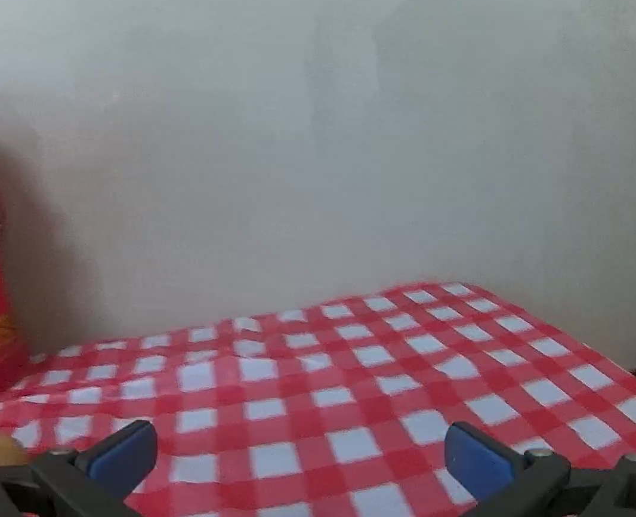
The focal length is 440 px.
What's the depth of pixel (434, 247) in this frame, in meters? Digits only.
0.590
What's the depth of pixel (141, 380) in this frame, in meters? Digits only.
0.379
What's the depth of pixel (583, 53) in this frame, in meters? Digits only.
0.581
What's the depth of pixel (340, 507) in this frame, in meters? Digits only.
0.229
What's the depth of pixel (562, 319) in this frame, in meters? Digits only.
0.669
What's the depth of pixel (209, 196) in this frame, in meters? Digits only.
0.514
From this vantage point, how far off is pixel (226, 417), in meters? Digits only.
0.330
